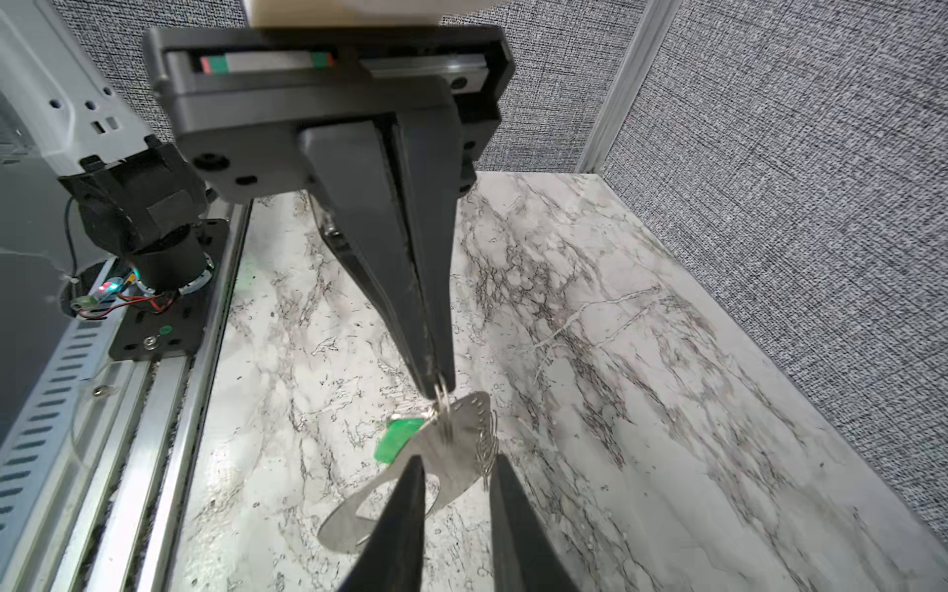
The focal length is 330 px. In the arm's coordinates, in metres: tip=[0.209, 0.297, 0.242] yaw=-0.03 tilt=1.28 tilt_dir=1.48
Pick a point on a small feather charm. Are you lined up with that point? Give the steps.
Small feather charm: at (485, 450)
Going straight down, the gripper lands at: (398, 584)
Gap right in the picture ≈ 0.015 m
Gap up in the picture ≈ 0.013 m
Picture right, in the arm's axes = (cos(yaw), sin(yaw)) = (cos(-0.03), sin(-0.03)) = (1.000, -0.030)
Picture up, in the arm's axes = (-sin(yaw), cos(yaw)) = (0.030, 1.000)
Move = gap right · picture right + gap up · picture up = 0.015 · (1.000, -0.030) + 0.013 · (0.030, 1.000) = (0.015, 0.013) m
Goal = tip + move = (0.209, 0.297) + (0.015, 0.013) = (0.224, 0.310) m
Length of the move = √(0.015² + 0.013²) = 0.01985 m
Lined up (within 0.02 m)? 0.01985 < 0.02, so yes
